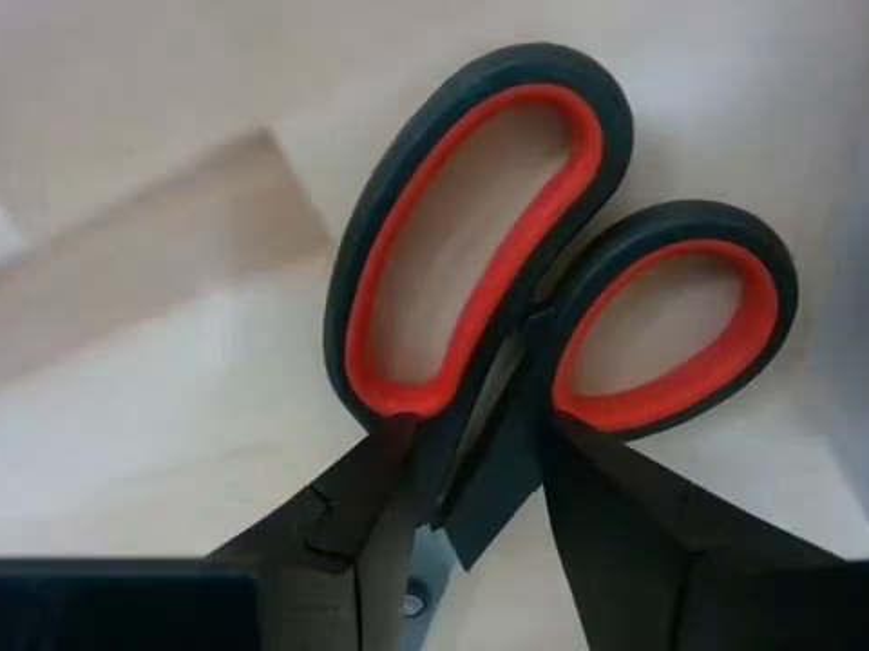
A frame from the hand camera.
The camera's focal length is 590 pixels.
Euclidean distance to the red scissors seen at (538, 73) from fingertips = 62 millimeters.
